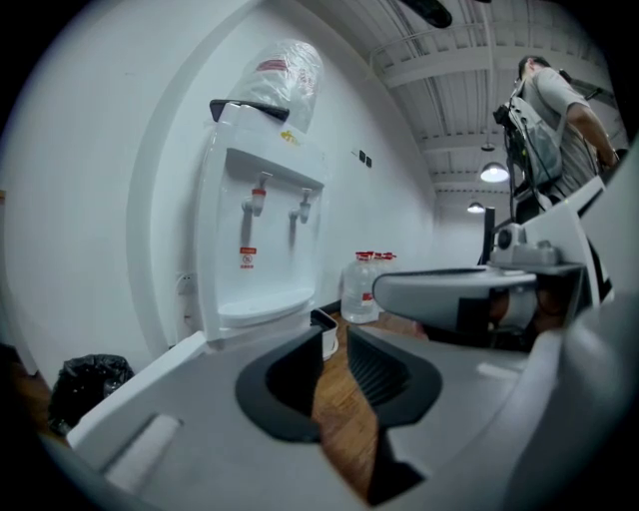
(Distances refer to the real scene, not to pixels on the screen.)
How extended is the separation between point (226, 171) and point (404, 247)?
2.258 metres

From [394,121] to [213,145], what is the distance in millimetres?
2614

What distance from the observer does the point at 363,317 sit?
94.5 centimetres

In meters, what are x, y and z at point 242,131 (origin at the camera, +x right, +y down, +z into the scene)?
(-0.143, -0.217, 0.205)

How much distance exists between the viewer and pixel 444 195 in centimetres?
360.4

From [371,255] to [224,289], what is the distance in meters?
0.996

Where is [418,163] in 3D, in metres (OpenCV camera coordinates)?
(1.926, -1.799, 2.432)

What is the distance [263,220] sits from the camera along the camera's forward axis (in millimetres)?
297

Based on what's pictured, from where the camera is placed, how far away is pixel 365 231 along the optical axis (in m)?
1.296

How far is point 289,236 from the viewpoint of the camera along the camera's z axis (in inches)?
13.73

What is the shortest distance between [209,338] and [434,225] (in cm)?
501.8

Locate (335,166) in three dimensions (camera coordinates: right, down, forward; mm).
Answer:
(97, -621, 982)

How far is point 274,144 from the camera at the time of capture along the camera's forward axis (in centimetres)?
25.3

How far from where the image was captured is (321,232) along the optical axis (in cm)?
39.4

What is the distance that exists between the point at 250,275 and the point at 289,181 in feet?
0.743

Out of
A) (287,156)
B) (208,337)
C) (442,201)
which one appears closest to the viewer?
(208,337)

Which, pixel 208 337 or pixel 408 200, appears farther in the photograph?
pixel 408 200

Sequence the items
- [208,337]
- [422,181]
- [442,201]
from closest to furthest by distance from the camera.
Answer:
[208,337], [422,181], [442,201]

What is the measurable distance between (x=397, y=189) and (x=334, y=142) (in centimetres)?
116.5

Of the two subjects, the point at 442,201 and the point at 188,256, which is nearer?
the point at 188,256

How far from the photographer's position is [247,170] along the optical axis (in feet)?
0.811

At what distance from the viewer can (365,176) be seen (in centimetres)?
123.6

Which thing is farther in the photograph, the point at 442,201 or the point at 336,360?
the point at 442,201
